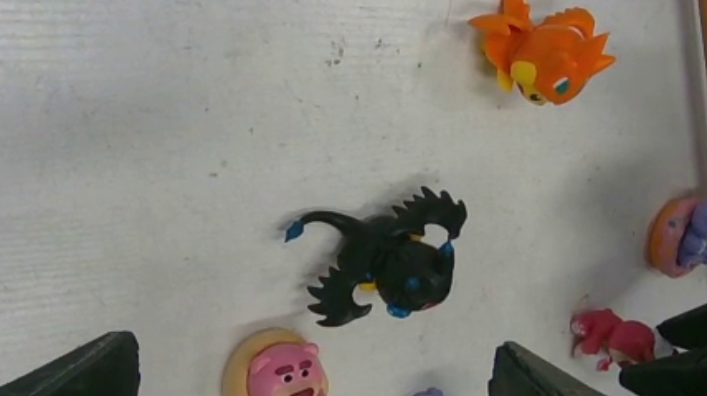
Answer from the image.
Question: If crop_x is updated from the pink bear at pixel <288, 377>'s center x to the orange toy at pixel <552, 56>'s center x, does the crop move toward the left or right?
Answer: right

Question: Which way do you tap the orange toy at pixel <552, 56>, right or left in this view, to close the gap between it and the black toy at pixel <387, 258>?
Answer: left

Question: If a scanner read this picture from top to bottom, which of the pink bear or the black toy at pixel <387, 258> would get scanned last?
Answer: the pink bear

